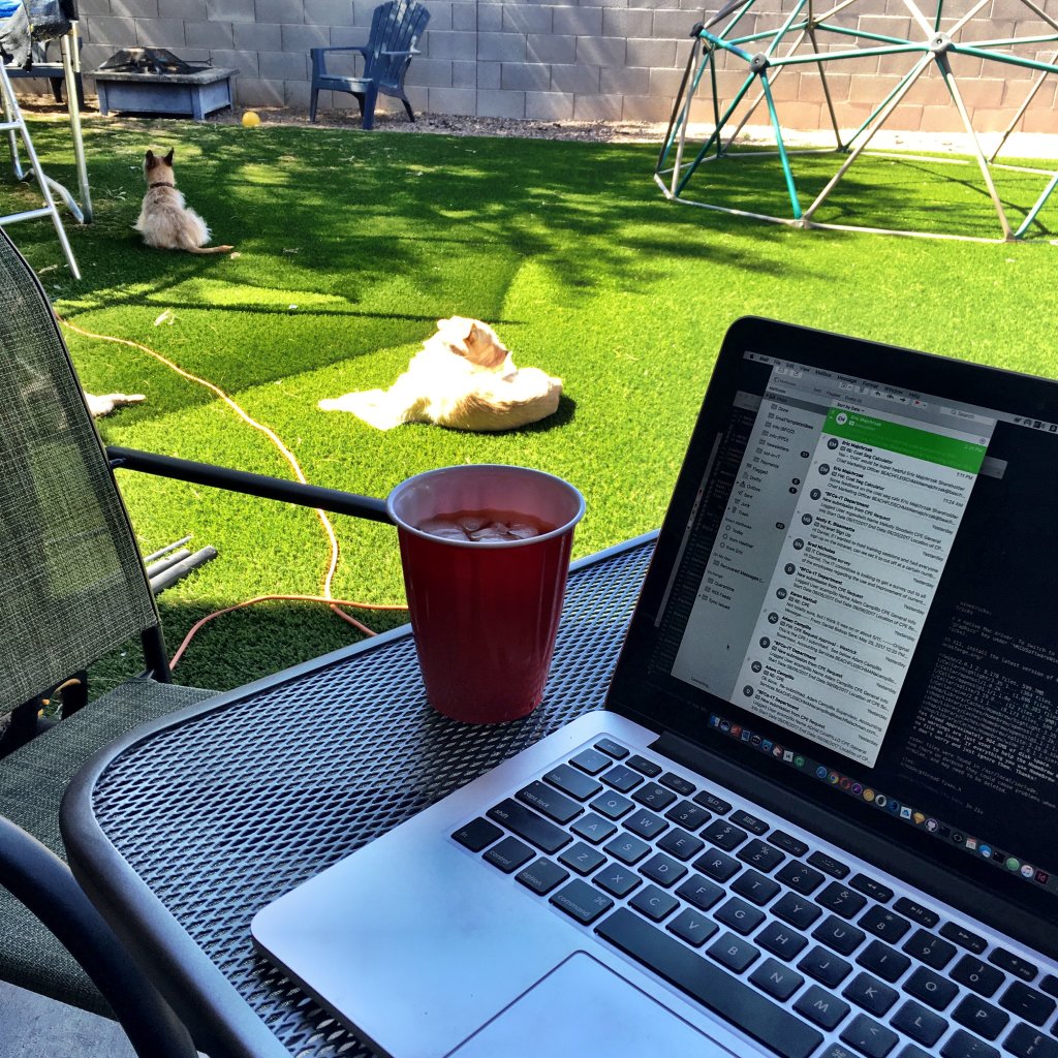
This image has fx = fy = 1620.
- I want to know how far the keyboard key seen at x=529, y=826 is from the camera. Report lengths in millimetres. No need to be exact.
- around 695mm
- I want to know how far the red plastic cup is from the camera. Report lengths in millimetres. No need to be exact.
- around 731mm
- I want to know how far pixel x=114, y=583 is from the camera. Report lengths in millimetres. No need to be exact.
- around 1066mm
- I want to know how far pixel x=59, y=424 is from the camera. Report lengths in millimetres. No need to be exact.
- around 1019mm
